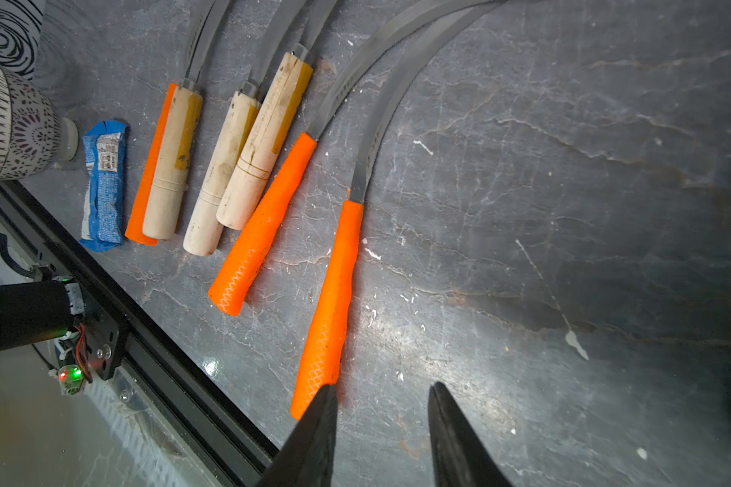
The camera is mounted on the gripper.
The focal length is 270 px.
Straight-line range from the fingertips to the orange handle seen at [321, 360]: 9.8 centimeters.
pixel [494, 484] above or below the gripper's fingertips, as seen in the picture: Below.
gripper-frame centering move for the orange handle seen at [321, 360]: 4.3 centimeters left, then 5.8 centimeters down.
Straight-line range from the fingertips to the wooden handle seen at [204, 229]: 20.1 centimeters.
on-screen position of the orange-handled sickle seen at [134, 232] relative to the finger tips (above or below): Above.
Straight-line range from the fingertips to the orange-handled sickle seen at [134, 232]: 28.8 centimeters.
